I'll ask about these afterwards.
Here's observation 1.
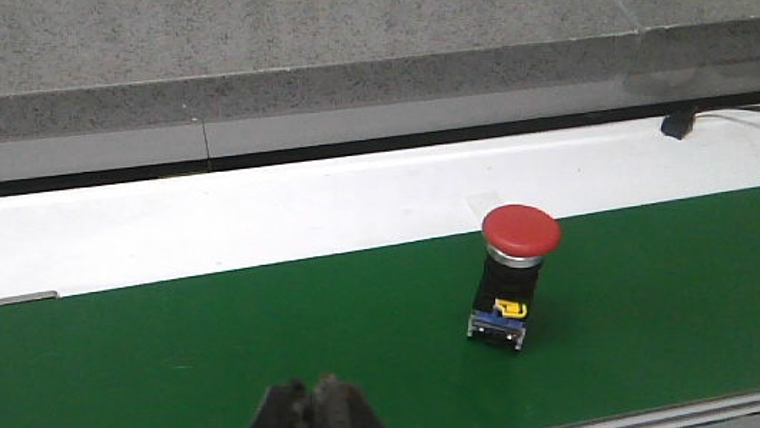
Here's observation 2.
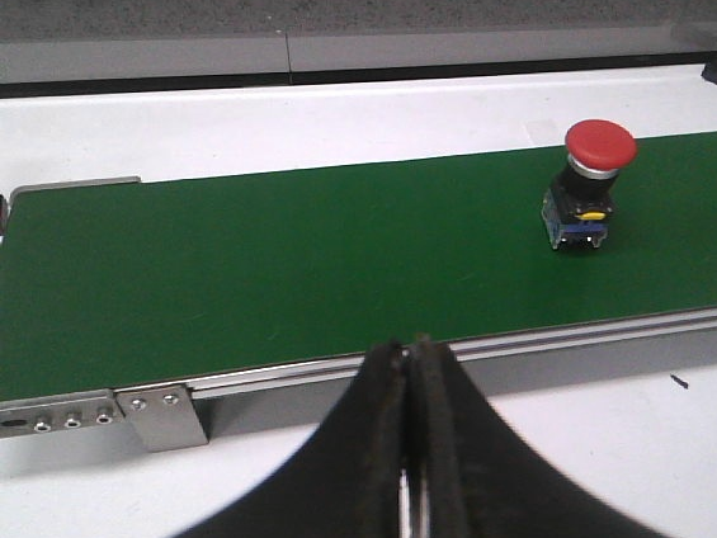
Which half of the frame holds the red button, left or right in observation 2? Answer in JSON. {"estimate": "right"}
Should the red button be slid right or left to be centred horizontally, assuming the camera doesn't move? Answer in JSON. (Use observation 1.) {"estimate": "left"}
